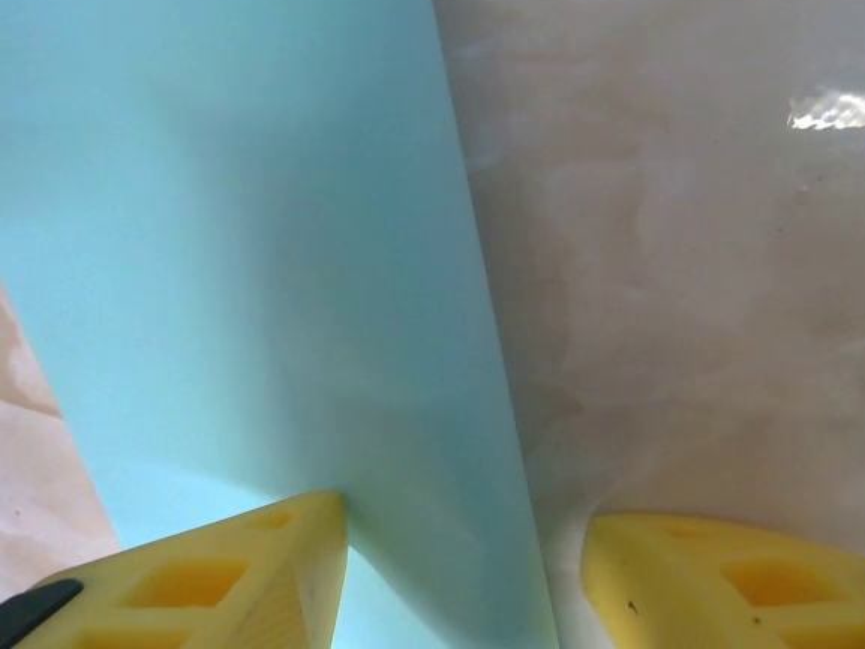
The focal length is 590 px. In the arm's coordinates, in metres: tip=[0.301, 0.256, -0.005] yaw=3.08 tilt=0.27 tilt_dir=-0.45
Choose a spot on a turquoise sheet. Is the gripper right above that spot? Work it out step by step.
Turquoise sheet: pixel (242, 263)
Where the gripper would land: (484, 518)
Gap right in the image ≈ -0.030 m
Gap up in the image ≈ 0.043 m
Image right, in the arm's axes = (cos(yaw), sin(yaw)) = (cos(3.08), sin(3.08)) = (-0.998, 0.062)
Image up, in the arm's axes = (-sin(yaw), cos(yaw)) = (-0.062, -0.998)
Move = gap right × image right + gap up × image up = -0.030 × (-0.998, 0.062) + 0.043 × (-0.062, -0.998) = (0.027, -0.045) m
Target = tip + move = (0.301, 0.256) + (0.027, -0.045) = (0.328, 0.211) m
Length of the move = √(0.027² + (-0.045)²) = 0.052 m
Lined up (within 0.02 m)? 0.052 ≥ 0.02, so no
